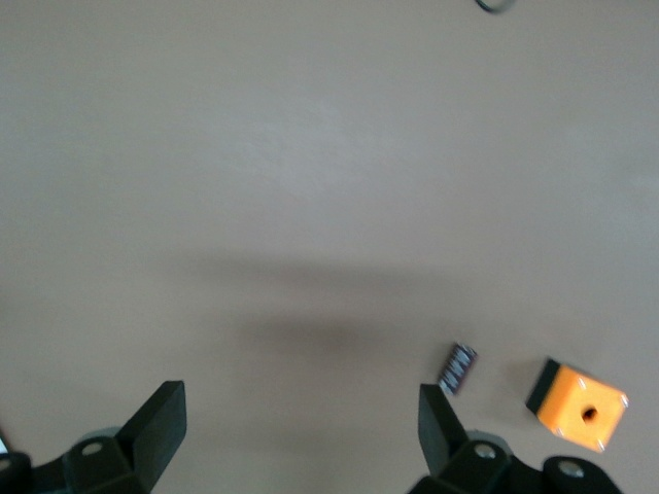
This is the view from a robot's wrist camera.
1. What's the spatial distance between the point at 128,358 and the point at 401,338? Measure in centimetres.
Measured point to point, the point at 128,358 and the point at 401,338 are 35.6 cm apart.
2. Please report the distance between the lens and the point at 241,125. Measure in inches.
The camera sees the point at 241,125 at a depth of 19.0 in.
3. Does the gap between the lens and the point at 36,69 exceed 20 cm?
Yes.
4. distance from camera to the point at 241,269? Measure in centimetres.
From where the picture was taken, the point at 241,269 is about 50.5 cm away.
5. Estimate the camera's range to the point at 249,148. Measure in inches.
The point at 249,148 is at a depth of 19.2 in.
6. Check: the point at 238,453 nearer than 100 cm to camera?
Yes.
